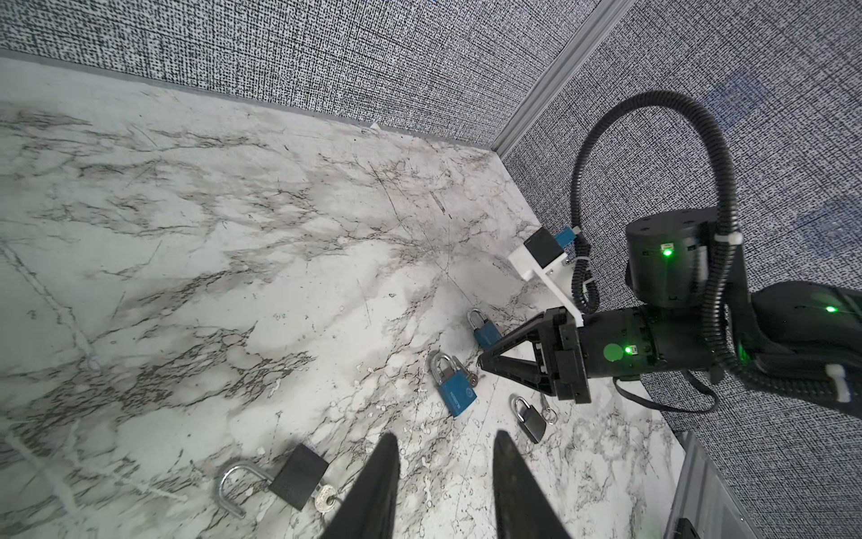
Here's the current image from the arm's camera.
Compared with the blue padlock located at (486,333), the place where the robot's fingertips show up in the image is lower.
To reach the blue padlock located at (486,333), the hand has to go right.
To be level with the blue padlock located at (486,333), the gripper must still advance 10.3 in.
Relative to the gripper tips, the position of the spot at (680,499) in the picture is lower.
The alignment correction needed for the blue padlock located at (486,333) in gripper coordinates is 2.4 in right and 6.1 in down.
